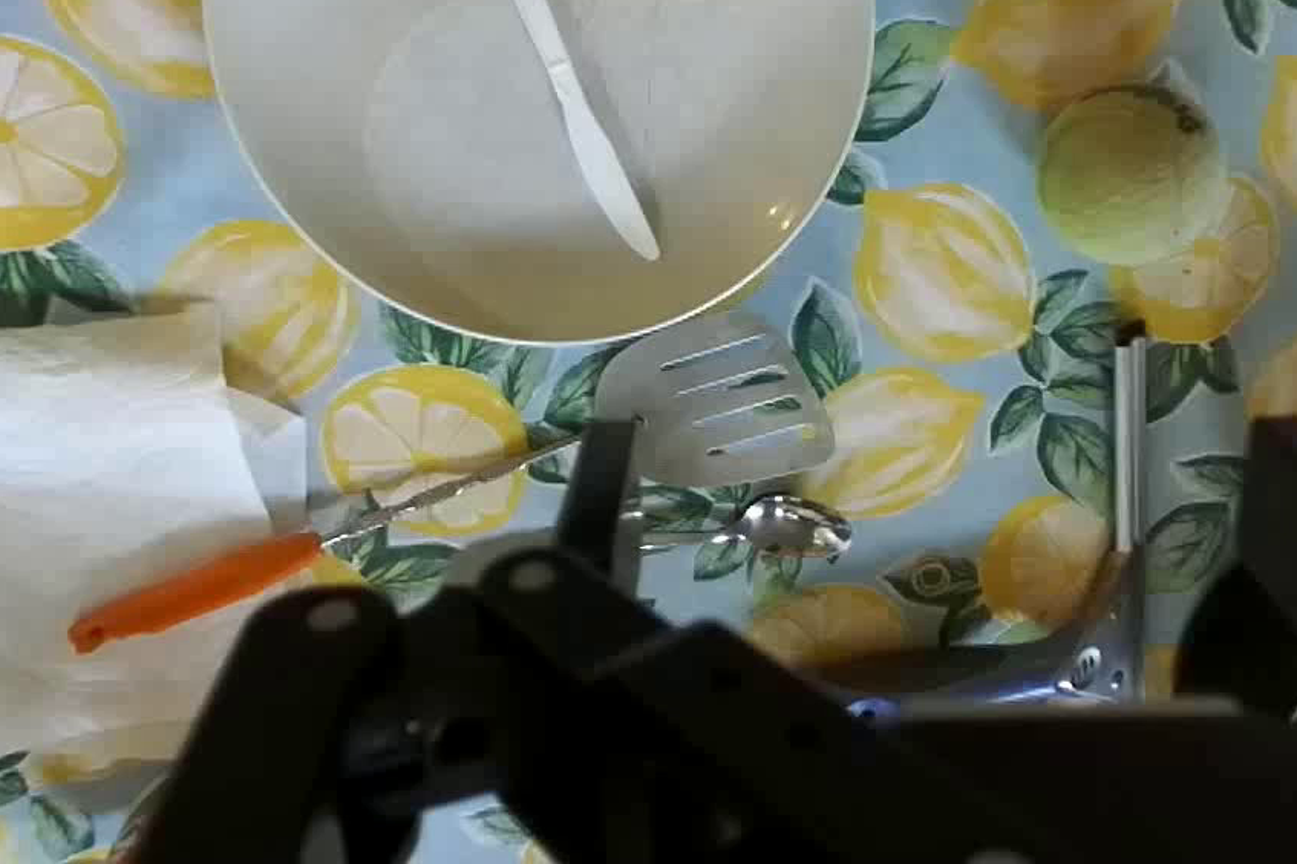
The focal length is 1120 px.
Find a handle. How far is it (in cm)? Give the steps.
Location: (256, 567)
Opposite edges: (71, 640), (319, 544)
Size in pixels = √((319 − 71)² + (640 − 544)²) = 266 px
True size ≈ 10.0 cm
Distance from the camera = focal length × true size ÷ size in pixels = 1120 × 10.0 ÷ 266 = 42.1 cm
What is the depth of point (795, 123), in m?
0.407
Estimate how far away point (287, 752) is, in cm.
9.0
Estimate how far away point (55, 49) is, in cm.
37.2
